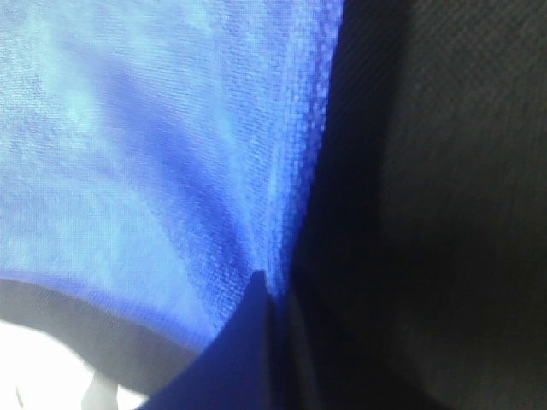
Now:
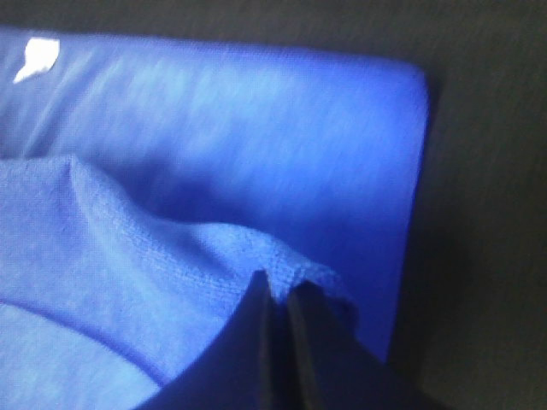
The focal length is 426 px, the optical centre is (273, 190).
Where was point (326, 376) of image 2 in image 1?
on the gripper
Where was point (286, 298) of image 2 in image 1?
on the gripper
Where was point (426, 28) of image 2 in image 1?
out of view
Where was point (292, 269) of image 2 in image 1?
moved
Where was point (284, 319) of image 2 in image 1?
on the gripper
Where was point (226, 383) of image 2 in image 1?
on the gripper
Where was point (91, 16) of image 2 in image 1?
out of view
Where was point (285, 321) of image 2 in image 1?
on the gripper
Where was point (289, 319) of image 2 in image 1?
on the gripper
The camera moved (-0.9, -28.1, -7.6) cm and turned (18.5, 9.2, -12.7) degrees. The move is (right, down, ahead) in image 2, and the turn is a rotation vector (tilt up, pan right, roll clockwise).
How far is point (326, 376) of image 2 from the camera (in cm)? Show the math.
Same point in image 1: it moves with the camera, so can't triangulate
Estimated depth ≈ 6.8 cm
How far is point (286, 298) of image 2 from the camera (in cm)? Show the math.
Same point in image 1: it moves with the camera, so can't triangulate
Estimated depth ≈ 10.0 cm
